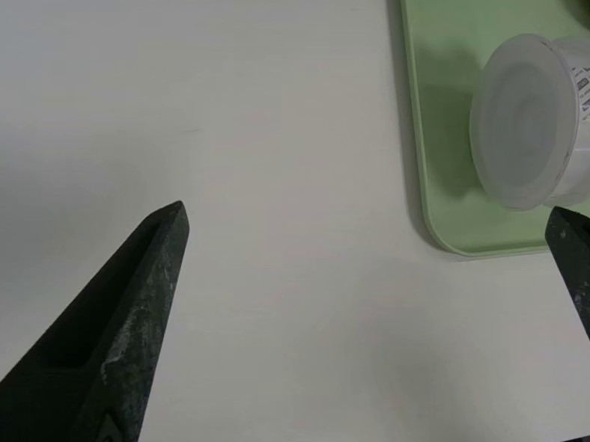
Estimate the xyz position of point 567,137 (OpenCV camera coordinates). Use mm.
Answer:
(145, -45, 247)

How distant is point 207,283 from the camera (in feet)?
0.976

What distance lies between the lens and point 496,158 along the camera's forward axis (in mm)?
312

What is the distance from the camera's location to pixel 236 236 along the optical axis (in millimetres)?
304

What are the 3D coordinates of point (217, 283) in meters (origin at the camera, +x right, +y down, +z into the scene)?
(-0.047, 0.038, 0.299)

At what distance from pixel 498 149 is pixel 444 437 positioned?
19.7cm

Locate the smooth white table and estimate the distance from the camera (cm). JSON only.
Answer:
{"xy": [75, 99], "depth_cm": 29.6}

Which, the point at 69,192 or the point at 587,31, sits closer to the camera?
the point at 69,192

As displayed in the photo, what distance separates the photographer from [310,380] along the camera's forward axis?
0.302 m

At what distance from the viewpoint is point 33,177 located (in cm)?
28.6

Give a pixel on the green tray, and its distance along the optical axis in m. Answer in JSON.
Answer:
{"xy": [449, 240], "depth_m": 0.328}

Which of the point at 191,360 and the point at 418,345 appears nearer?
the point at 191,360

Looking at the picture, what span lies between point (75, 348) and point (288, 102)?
26.1cm

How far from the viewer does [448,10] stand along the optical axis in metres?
0.351

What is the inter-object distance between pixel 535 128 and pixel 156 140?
0.741 ft

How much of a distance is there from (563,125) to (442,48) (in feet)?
0.418

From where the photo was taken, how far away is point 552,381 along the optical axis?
334mm

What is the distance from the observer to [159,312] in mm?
104
